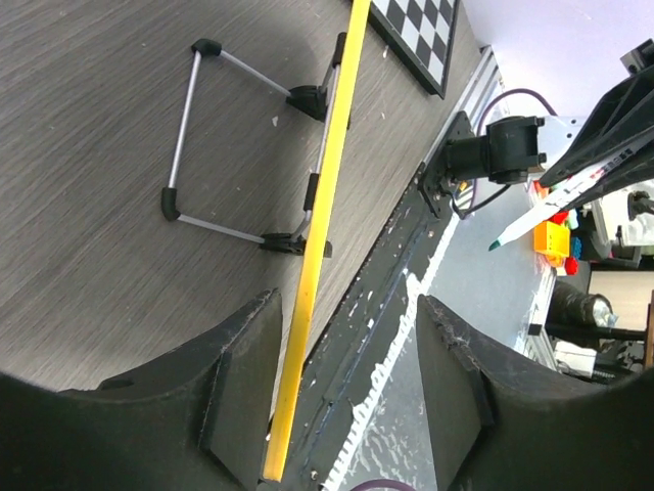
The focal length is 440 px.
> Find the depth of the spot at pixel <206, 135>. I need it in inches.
14.9 in
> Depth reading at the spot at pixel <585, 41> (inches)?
29.1 in
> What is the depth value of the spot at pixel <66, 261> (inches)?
11.8 in
